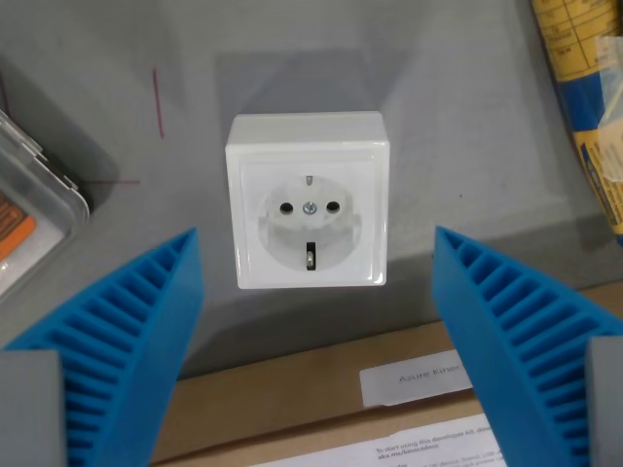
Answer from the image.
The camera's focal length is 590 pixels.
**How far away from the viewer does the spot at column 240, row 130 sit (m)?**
It's roughly 0.23 m from the lens.

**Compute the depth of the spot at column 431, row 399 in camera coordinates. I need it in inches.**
About 10 in.

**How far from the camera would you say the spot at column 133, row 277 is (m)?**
That's 0.12 m.

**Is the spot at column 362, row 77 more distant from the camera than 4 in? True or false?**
True.

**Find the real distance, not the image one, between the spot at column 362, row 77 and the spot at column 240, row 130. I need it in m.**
Straight line: 0.06 m.

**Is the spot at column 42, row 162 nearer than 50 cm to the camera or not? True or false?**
True.

